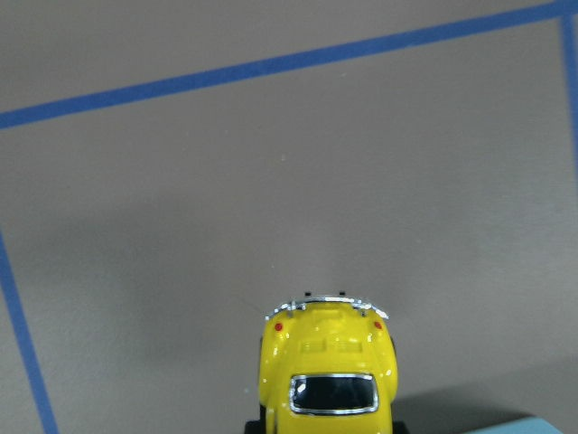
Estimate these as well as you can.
Length of the straight line joining the surface at (370,44) and the surface at (118,70) in centimetres? Leave out the unit.

16.4

is the surface at (370,44) further away than 50 cm from cam

no

how far between the surface at (552,310) and the surface at (548,285)
In centimetres, please. Leave out the unit.

1.8

How far away does the surface at (16,96) sit from the point where this was shot in centimetres? Leave out the unit.

27.0

Can you tell how far the surface at (552,310) is from the camera in centimetres? Leave out the unit.

28.9

Camera-to-surface at (548,285) range in centimetres? Leave out the unit.

28.7

Checking: how far is the surface at (18,38) from the surface at (16,96) in centimetres? Leave out the unit.

3.7

What is the depth value of the surface at (18,38) in centimetres? Leave out the unit.

26.7

